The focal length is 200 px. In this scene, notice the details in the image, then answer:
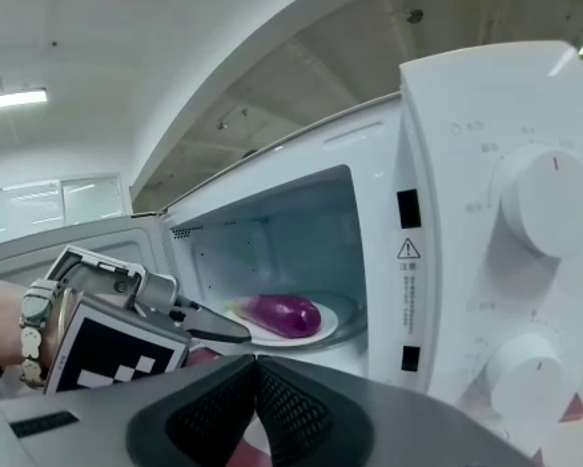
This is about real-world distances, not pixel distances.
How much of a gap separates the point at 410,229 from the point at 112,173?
11.931 feet

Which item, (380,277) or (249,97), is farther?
(249,97)

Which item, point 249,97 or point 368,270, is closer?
point 368,270

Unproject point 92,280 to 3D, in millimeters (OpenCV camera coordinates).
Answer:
(-156, 33, 110)

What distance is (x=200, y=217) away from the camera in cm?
24.8

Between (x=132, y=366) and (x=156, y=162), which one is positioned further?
(x=156, y=162)

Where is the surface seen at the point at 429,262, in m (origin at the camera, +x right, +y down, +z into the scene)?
(0.078, 0.014, 0.104)

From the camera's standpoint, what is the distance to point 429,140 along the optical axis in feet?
0.26

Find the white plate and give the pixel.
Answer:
(328,318)

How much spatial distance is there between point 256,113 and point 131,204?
8.788 feet

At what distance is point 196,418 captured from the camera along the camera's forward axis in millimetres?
48

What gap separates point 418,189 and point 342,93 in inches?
166.79

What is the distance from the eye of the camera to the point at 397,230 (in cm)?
12.0

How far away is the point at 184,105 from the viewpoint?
1.47 metres

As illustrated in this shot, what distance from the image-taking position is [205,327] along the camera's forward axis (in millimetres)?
146

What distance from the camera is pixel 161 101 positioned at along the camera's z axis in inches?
67.22

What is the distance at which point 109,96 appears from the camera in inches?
71.64

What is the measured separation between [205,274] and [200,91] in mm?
1696
